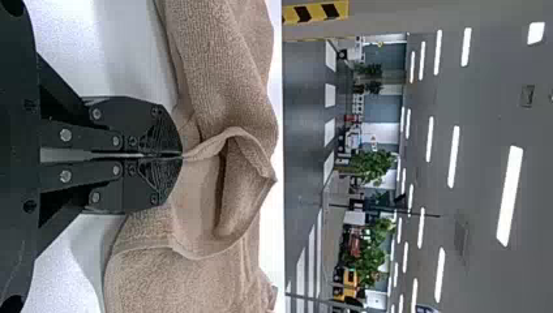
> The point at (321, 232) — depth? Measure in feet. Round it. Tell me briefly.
The point at (321, 232) appears at a camera distance of 22 feet.
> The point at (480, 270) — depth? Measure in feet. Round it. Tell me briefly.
The point at (480, 270) appears at a camera distance of 14 feet.
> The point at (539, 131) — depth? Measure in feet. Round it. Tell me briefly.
The point at (539, 131) appears at a camera distance of 10 feet.
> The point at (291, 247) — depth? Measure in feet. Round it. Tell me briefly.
The point at (291, 247) appears at a camera distance of 13 feet.
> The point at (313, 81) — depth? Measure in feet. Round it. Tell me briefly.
The point at (313, 81) appears at a camera distance of 17 feet.
